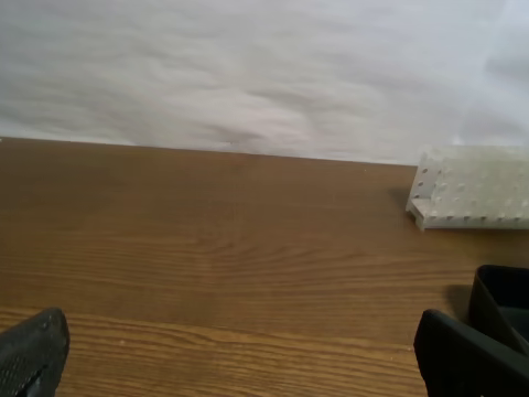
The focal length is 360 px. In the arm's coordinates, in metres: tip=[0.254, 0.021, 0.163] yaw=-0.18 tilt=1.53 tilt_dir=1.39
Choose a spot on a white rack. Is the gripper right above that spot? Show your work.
White rack: at (490, 190)
Going straight down, the gripper lands: below the image
Gap right in the image ≈ 0.285 m
Gap up in the image ≈ 0.325 m
Image right, in the arm's axes = (cos(yaw), sin(yaw)) = (cos(-0.18), sin(-0.18)) = (0.984, -0.179)
Image up, in the arm's axes = (-sin(yaw), cos(yaw)) = (0.179, 0.984)
Move = gap right · image right + gap up · image up = 0.285 · (0.984, -0.179) + 0.325 · (0.179, 0.984) = (0.339, 0.269) m
New position = tip + move = (0.254, 0.021) + (0.339, 0.269) = (0.593, 0.290) m
Distance to move = √(0.339² + 0.269²) = 0.433 m
Lined up (within 0.02 m)? 0.433 ≥ 0.02, so no
